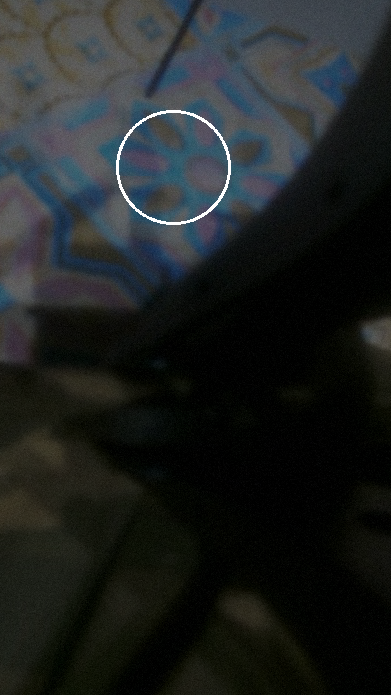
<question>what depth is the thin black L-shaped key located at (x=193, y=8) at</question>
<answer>Its depth is about 207 mm.</answer>
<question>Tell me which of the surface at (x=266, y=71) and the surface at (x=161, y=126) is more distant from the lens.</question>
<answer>the surface at (x=266, y=71)</answer>
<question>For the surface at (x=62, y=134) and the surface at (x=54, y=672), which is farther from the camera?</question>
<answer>Looks like the surface at (x=62, y=134).</answer>
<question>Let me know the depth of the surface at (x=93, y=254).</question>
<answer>153 mm.</answer>
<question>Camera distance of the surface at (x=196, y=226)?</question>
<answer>Somewhere near 171 mm.</answer>
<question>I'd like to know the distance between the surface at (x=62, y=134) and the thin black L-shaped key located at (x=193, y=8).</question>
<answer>That's roughly 87 mm.</answer>
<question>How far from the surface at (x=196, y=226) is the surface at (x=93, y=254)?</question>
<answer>Around 38 mm.</answer>
